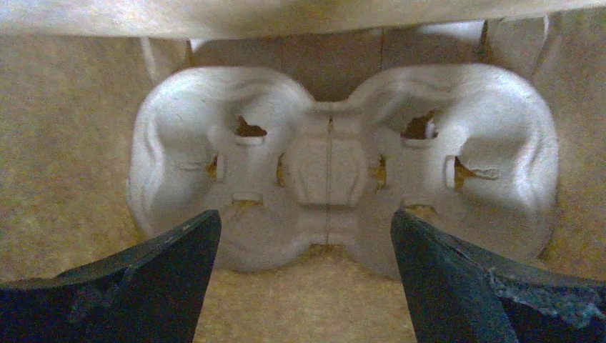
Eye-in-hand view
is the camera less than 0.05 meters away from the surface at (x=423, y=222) no
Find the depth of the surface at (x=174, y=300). It's about 9.9 centimeters away.
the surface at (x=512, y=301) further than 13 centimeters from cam no
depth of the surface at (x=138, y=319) Somewhere near 7.8 centimeters.
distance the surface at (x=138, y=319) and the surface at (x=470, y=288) Roughly 8.4 centimeters in a straight line.
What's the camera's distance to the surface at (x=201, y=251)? Somewhere near 12.3 centimeters.
